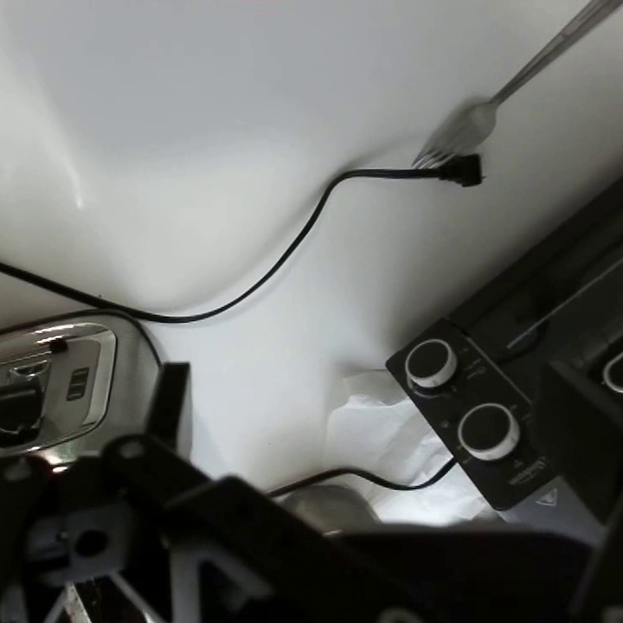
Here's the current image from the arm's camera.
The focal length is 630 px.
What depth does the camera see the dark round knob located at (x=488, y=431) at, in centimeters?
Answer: Roughly 49.8 cm from the viewpoint.
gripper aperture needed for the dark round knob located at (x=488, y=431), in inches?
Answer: The dark round knob located at (x=488, y=431): about 1.7 in.
